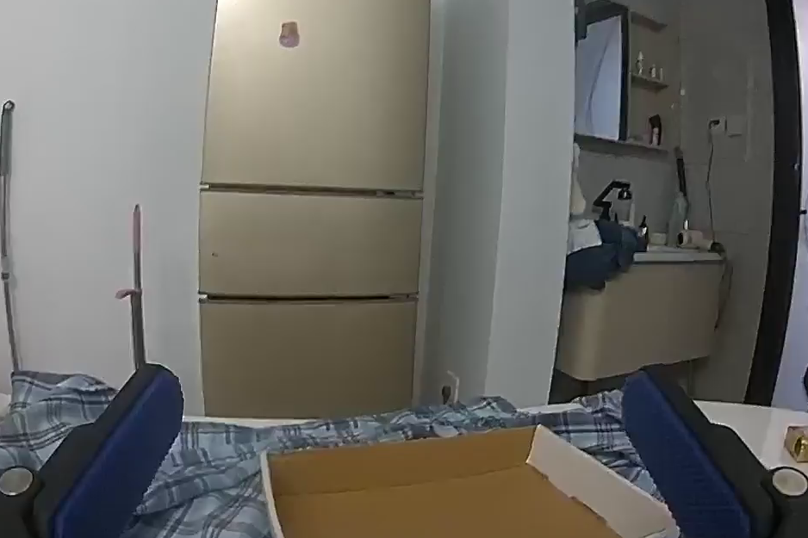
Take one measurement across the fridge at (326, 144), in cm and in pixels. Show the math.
True span ≈ 51.7 cm
Opposite edges: (205, 139), (424, 149)
Span in the image = √((424 - 205)² + (149 - 139)²) = 219 px
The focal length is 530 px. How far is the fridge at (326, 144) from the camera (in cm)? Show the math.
Distance from the camera = focal length × true span / span in the image = 530 × 51.7 / 219 = 125.1 cm
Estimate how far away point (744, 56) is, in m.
1.89
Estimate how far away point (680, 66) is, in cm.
222.2
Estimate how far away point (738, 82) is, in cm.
191.9
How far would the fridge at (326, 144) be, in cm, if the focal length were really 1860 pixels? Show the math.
Distance from the camera = focal length × true span / span in the image = 1860 × 51.7 / 219 = 439.1 cm
